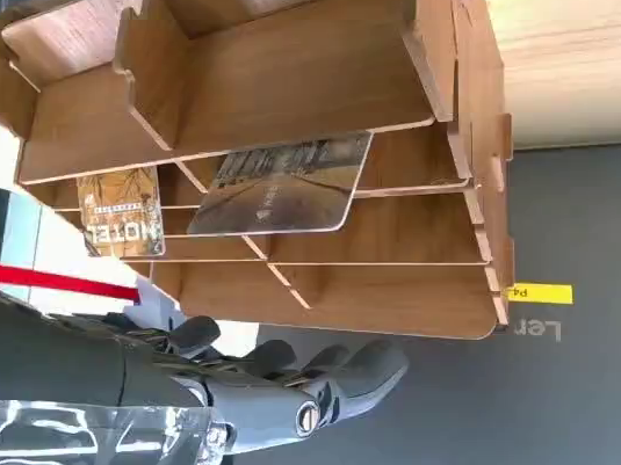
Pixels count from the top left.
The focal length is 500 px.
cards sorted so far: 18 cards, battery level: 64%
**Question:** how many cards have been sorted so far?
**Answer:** 18 cards have been sorted so far.

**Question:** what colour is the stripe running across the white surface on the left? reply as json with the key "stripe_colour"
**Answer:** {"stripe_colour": "red"}

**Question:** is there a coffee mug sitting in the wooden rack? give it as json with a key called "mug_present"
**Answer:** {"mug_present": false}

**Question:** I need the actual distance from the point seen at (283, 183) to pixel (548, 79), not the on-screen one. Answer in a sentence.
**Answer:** The straight-line distance between the point seen at (283, 183) and pixel (548, 79) is 197 mm.

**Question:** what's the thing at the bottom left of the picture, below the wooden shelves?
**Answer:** a grey robot hand

